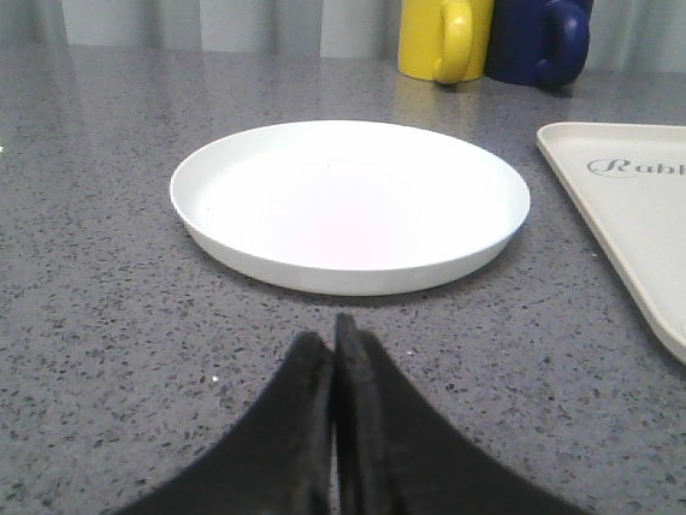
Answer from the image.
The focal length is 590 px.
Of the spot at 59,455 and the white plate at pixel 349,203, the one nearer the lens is the spot at 59,455.
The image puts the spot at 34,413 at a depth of 7.4 inches.
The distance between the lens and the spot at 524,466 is 7.0 inches.
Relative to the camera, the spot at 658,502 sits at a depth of 6.7 inches.
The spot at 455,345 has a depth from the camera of 8.9 inches.
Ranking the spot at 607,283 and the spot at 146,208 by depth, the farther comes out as the spot at 146,208.
